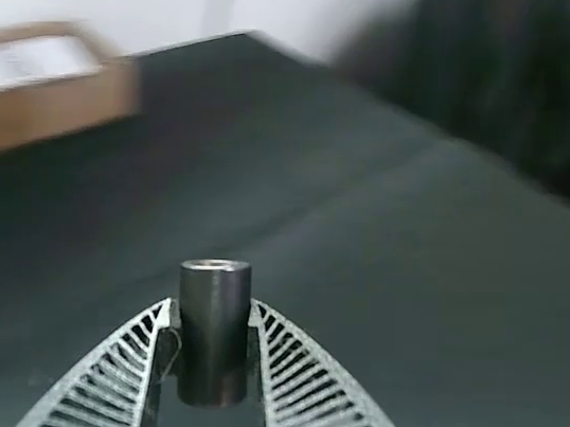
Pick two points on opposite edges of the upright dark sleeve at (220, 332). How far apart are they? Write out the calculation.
True span ≈ 1.7 cm
Opposite edges: (181, 331), (246, 334)
Span in pixels = √((246 − 181)² + (334 − 331)²) = 65 px
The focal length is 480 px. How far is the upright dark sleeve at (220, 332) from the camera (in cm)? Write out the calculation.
Distance from the camera = focal length × true span / span in pixels = 480 × 1.7 / 65 = 12.6 cm
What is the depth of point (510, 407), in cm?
24.9
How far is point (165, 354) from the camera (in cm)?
11.7
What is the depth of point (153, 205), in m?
0.351
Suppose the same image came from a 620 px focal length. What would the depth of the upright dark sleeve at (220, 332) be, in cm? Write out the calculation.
Distance from the camera = focal length × true span / span in pixels = 620 × 1.7 / 65 = 16.2 cm
